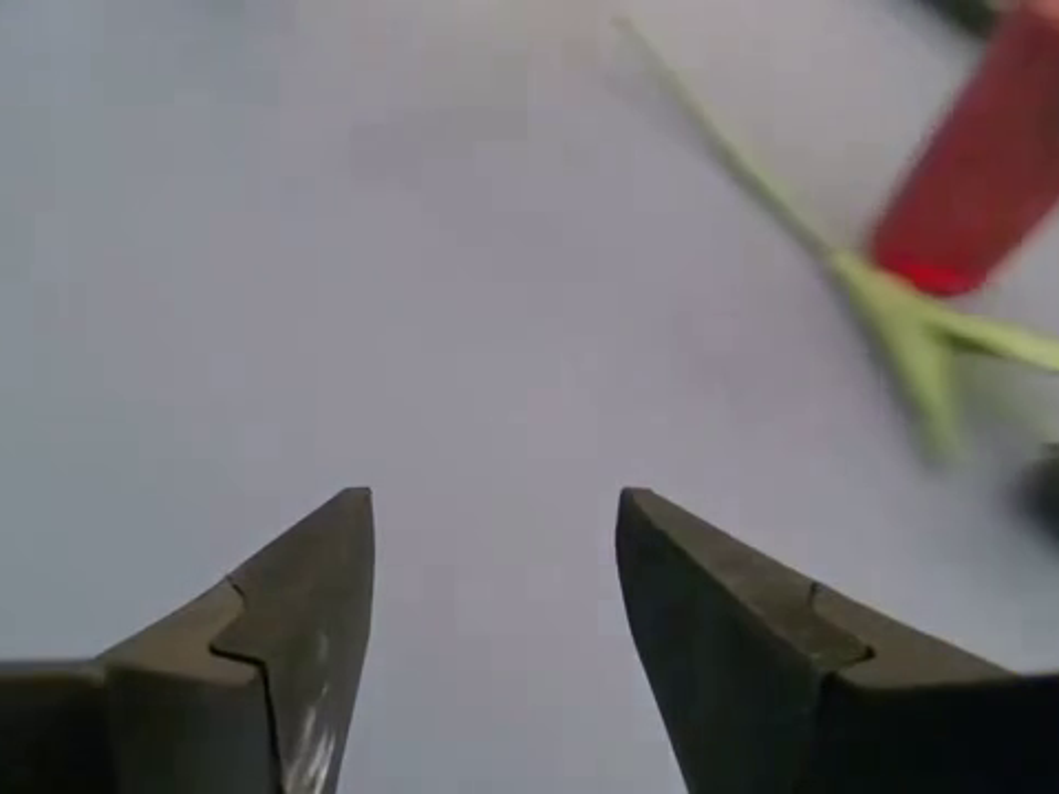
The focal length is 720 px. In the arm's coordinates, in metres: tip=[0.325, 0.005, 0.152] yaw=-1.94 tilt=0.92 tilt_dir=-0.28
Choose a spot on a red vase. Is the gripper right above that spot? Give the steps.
Red vase: at (1007, 155)
Where the gripper would land: (514, 699)
Gap right in the picture ≈ 0.179 m
Gap up in the picture ≈ 0.159 m
Picture right, in the arm's axes = (cos(yaw), sin(yaw)) = (cos(-1.94), sin(-1.94)) = (-0.361, -0.933)
Picture up, in the arm's axes = (-sin(yaw), cos(yaw)) = (0.933, -0.361)
Move = gap right × picture right + gap up × picture up = 0.179 × (-0.361, -0.933) + 0.159 × (0.933, -0.361) = (0.084, -0.224) m
Goal = tip + move = (0.325, 0.005) + (0.084, -0.224) = (0.409, -0.219) m
Length of the move = √(0.084² + (-0.224)²) = 0.239 m
Lined up (within 0.02 m)? 0.239 ≥ 0.02, so no
